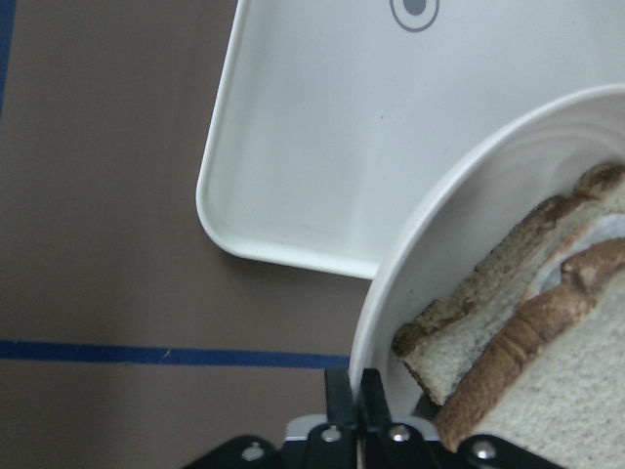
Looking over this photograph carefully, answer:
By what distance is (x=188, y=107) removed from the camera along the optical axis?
241 millimetres

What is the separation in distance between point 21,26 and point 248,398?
0.23m

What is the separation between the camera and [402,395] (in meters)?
0.20

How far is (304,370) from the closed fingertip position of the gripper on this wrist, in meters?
0.14

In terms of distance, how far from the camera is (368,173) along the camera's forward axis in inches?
11.27

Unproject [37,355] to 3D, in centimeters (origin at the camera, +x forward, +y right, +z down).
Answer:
(23.4, -14.4, 6.2)

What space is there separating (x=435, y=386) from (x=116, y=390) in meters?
0.17

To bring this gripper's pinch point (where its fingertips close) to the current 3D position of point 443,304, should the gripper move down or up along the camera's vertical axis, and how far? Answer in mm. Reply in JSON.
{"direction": "up", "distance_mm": 28}

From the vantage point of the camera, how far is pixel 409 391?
0.648 feet

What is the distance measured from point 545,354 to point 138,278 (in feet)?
0.66

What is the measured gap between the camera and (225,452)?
0.344 feet

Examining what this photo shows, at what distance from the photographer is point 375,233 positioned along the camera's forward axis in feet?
0.97

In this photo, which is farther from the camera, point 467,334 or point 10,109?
point 10,109

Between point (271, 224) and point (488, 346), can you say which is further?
point (271, 224)

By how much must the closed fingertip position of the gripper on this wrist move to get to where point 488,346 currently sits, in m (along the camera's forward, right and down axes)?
(0.026, 0.059, -0.012)

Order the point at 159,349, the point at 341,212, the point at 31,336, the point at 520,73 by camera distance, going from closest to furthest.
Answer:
the point at 31,336
the point at 159,349
the point at 341,212
the point at 520,73

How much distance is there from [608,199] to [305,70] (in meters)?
0.17

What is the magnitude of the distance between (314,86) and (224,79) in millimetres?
54

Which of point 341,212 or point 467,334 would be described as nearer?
point 467,334

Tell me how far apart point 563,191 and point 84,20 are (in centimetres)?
23.8

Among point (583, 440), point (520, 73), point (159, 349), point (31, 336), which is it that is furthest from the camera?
point (520, 73)

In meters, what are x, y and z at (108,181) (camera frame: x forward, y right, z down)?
(0.232, -0.106, -0.028)

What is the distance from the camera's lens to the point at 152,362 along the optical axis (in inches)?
10.13

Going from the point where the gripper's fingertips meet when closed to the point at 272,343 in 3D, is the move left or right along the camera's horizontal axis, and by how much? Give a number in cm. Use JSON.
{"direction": "left", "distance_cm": 3.9}

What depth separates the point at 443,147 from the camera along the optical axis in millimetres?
304

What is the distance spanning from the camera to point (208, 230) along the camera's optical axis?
244mm

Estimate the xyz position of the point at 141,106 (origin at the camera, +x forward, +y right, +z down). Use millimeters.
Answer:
(232, -89, -67)
